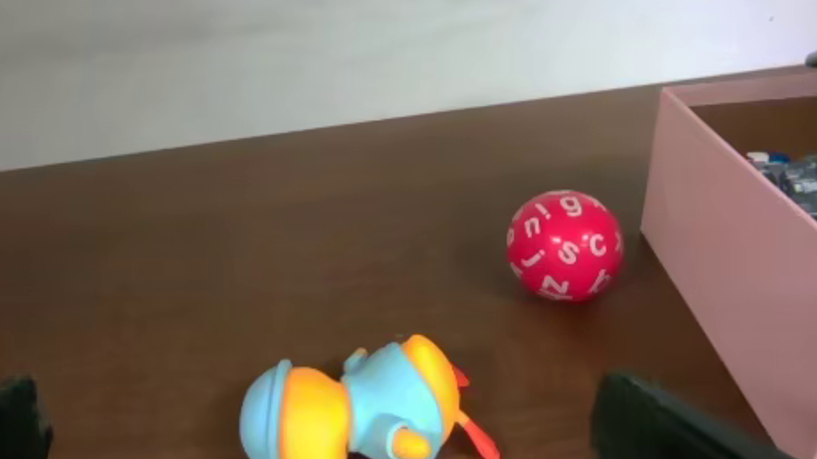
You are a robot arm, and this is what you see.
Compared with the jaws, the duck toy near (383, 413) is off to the right.
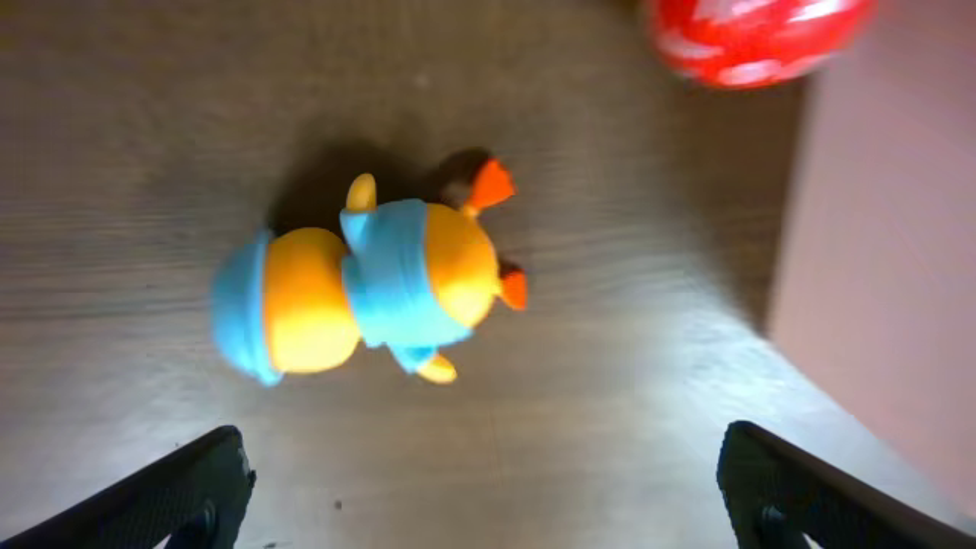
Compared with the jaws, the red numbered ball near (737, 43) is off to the right.
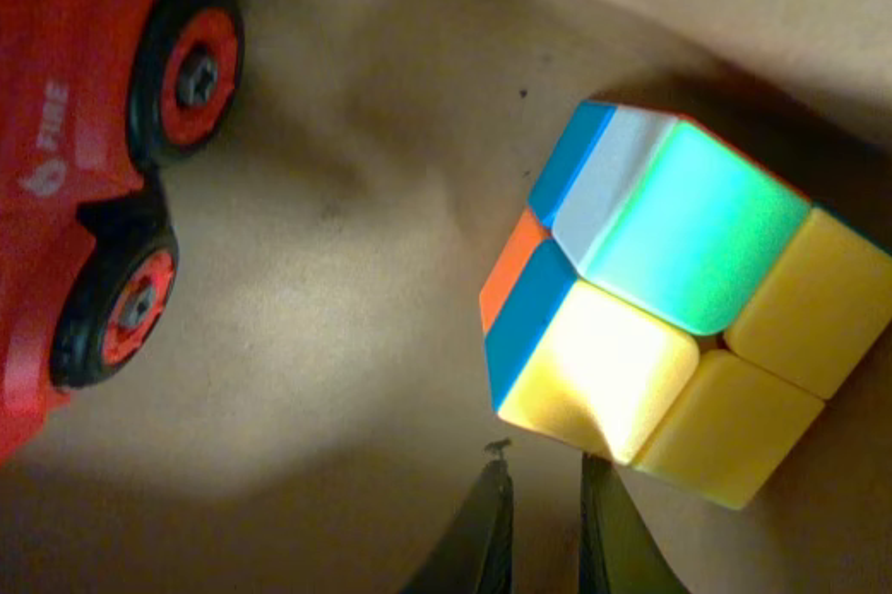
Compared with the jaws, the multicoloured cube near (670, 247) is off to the right.
